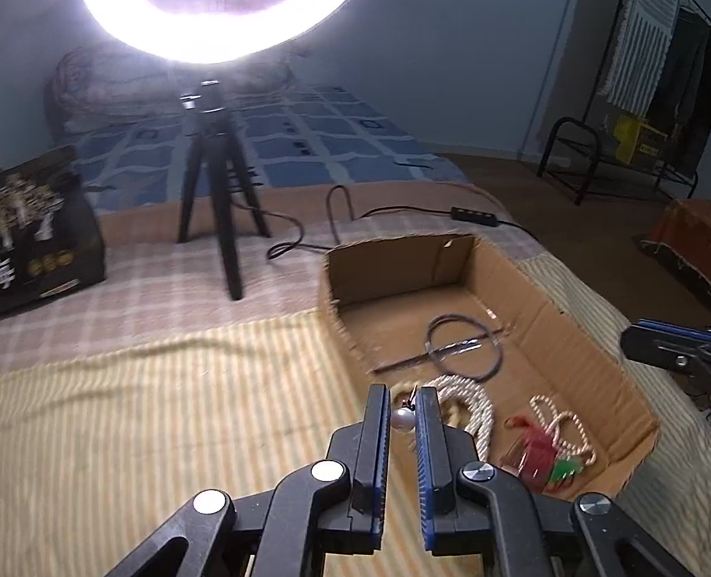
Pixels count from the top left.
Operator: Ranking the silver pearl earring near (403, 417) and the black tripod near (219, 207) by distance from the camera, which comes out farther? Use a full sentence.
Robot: Comparing how far the silver pearl earring near (403, 417) and the black tripod near (219, 207) are from the camera, the farther is the black tripod.
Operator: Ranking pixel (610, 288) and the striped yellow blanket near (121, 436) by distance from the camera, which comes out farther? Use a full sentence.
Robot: Comparing how far pixel (610, 288) and the striped yellow blanket near (121, 436) are from the camera, the farther is pixel (610, 288).
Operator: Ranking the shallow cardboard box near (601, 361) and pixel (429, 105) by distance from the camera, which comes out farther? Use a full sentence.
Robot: Comparing how far the shallow cardboard box near (601, 361) and pixel (429, 105) are from the camera, the farther is pixel (429, 105).
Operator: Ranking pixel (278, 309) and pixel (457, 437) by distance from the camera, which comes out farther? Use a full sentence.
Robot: Comparing how far pixel (278, 309) and pixel (457, 437) are from the camera, the farther is pixel (278, 309).
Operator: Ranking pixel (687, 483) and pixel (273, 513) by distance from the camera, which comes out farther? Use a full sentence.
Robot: Comparing how far pixel (687, 483) and pixel (273, 513) are from the camera, the farther is pixel (687, 483).
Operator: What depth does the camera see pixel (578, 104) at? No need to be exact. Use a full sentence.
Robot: Relative to the camera, pixel (578, 104) sits at a depth of 1792 mm.
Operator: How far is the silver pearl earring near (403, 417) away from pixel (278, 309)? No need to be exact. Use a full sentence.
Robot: In the real scene, the silver pearl earring near (403, 417) and pixel (278, 309) are separated by 241 mm, point to point.
